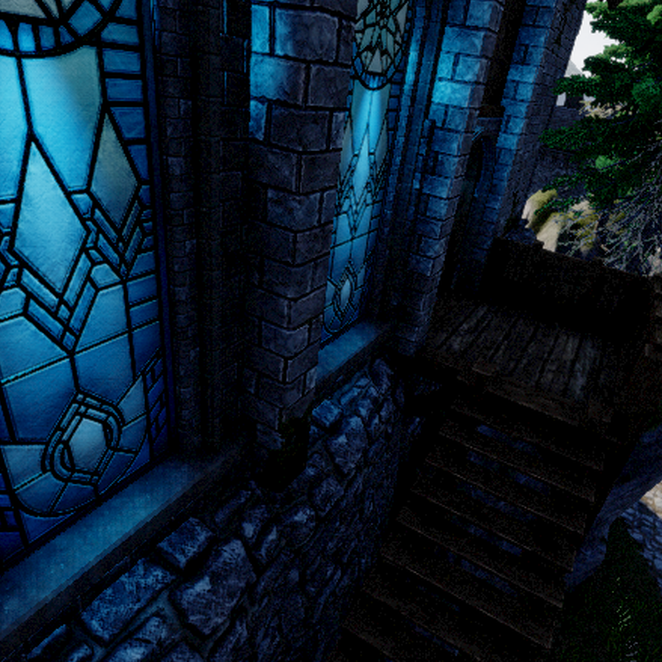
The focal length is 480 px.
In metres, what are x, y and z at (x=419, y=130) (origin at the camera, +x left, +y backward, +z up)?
(-0.95, -5.03, 2.09)

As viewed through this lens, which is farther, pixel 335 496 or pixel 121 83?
pixel 335 496

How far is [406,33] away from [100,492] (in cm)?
454

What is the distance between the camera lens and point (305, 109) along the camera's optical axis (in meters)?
2.84

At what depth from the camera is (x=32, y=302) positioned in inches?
93.7

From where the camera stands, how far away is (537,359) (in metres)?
6.98

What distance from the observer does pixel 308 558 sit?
4.84 meters

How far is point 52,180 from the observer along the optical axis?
227 centimetres

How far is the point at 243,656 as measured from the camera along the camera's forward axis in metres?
4.18

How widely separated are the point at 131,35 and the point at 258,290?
5.45 feet

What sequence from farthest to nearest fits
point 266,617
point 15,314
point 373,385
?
1. point 373,385
2. point 266,617
3. point 15,314

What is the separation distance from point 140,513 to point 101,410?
814mm

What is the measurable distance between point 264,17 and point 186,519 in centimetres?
359

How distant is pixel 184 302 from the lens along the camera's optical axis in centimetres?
311

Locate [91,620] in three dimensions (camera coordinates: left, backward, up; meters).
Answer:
(1.56, -3.25, -1.90)

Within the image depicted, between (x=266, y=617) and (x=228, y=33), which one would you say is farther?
(x=266, y=617)

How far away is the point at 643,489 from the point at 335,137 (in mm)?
10369

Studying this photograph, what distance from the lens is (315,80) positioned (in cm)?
278

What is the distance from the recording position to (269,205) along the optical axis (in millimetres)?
3218

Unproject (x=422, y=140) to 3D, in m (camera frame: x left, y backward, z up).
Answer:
(-1.04, -5.34, 2.10)

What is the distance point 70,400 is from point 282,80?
216 centimetres

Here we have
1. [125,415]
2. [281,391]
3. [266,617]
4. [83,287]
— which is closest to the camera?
[83,287]
